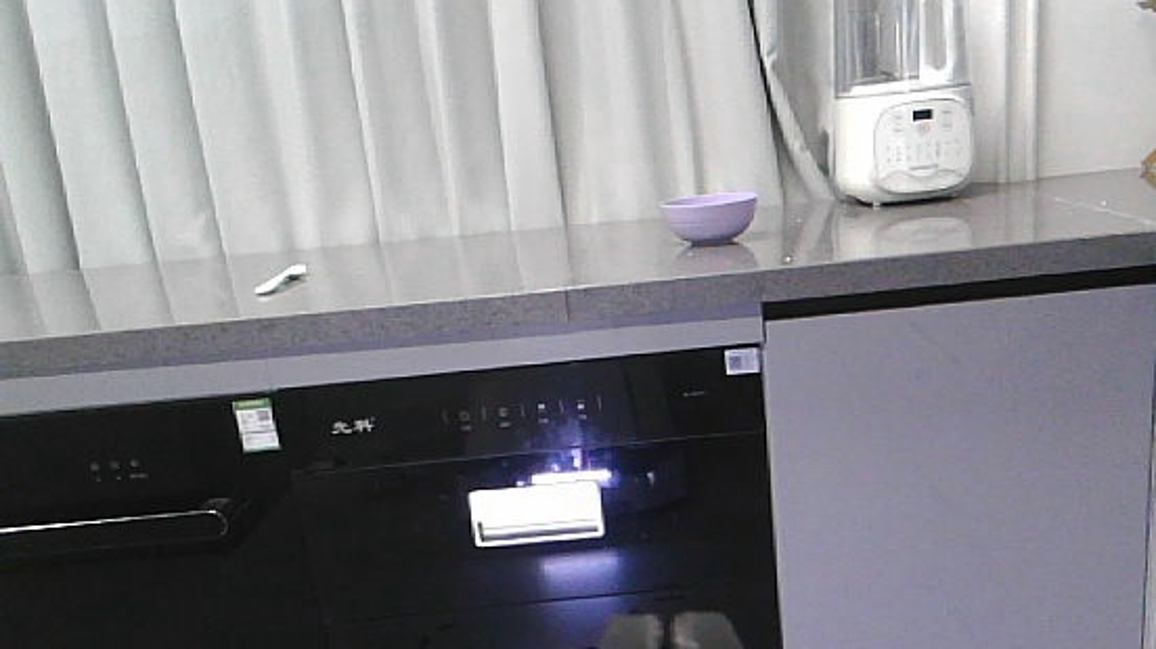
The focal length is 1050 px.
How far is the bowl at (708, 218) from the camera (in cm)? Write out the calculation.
Actual size ≈ 11.5 cm
Edges: (664, 218), (750, 218)
Apparent size = 750 - 664 = 86 px
Distance = focal length · actual size / apparent size = 1050 · 11.5 / 86 = 140.4 cm
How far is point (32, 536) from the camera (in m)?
1.30
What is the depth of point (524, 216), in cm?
182.7
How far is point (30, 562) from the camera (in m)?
1.32
